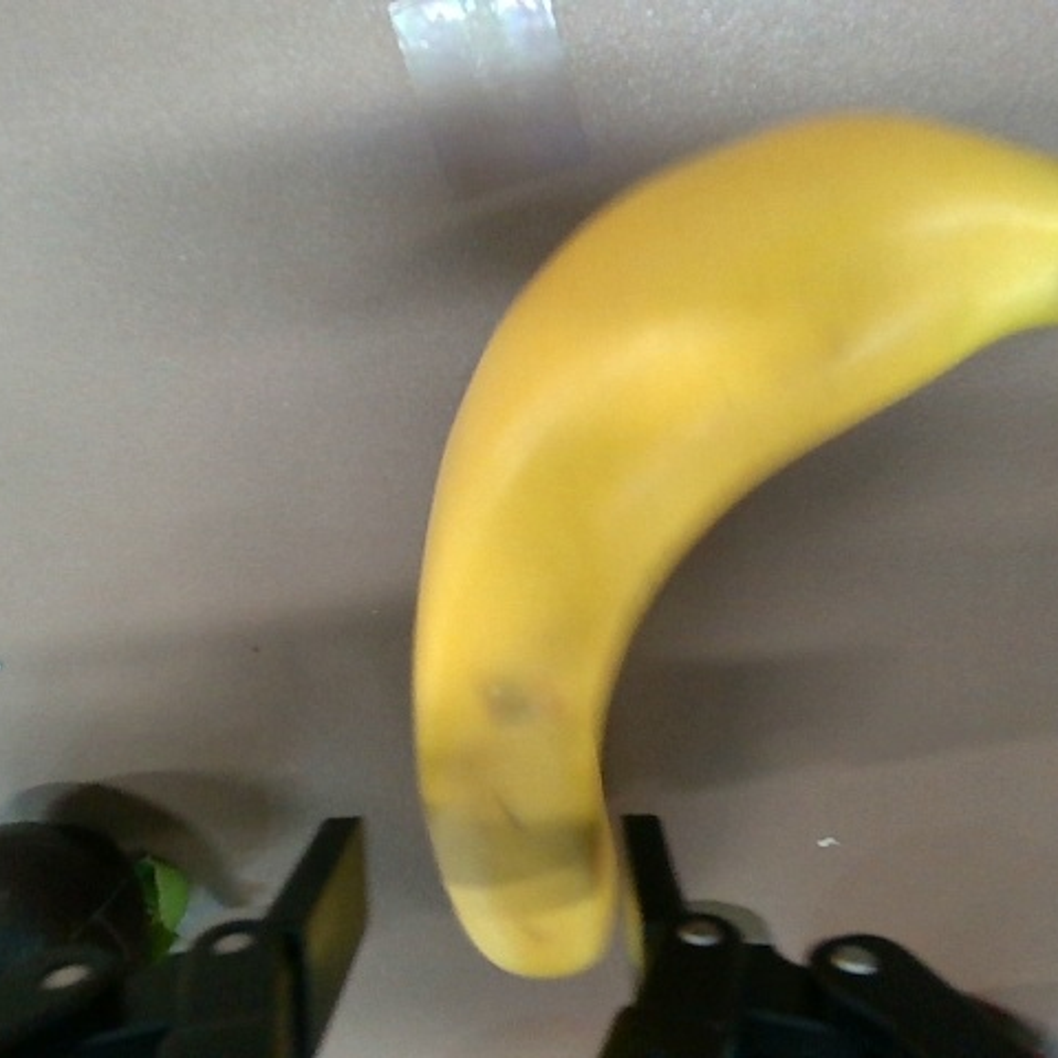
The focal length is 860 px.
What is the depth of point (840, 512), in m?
0.161
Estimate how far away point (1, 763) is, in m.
0.203
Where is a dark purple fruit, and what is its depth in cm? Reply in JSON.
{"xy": [1, 929], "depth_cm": 17.1}
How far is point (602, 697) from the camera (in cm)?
13.4
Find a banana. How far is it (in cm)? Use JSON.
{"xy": [719, 375], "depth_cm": 10.2}
